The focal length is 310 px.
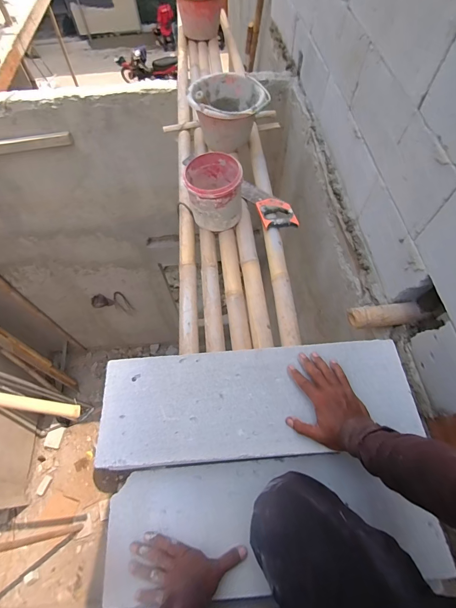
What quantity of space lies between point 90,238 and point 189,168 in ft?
5.82

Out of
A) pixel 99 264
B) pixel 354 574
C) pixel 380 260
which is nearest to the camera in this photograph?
pixel 354 574

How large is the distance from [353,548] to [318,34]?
5.509ft

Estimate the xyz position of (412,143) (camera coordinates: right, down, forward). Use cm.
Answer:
(45.4, -39.6, 76.7)

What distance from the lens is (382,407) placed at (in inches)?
23.46

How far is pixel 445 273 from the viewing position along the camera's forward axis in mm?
699

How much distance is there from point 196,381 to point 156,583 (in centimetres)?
33.0

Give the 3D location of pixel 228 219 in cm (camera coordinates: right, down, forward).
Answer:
(0.2, -28.7, 104.7)

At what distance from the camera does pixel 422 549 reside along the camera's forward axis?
1.817ft

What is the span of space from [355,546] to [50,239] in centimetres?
268.5

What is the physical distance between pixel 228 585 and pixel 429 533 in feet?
1.16

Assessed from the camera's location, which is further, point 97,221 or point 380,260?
point 97,221

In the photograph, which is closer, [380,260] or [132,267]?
[380,260]

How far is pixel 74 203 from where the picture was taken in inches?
84.64

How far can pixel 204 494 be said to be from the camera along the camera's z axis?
1.999 ft

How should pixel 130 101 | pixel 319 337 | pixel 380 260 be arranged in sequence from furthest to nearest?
pixel 130 101 > pixel 319 337 > pixel 380 260

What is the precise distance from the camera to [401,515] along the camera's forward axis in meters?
0.57

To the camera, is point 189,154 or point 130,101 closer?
point 189,154

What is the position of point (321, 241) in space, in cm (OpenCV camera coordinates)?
(38.4, -25.6, 127.8)

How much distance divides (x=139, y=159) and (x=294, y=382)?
1795mm

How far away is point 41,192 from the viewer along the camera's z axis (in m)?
2.05

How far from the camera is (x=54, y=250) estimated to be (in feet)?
8.37

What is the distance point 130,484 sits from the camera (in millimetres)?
621
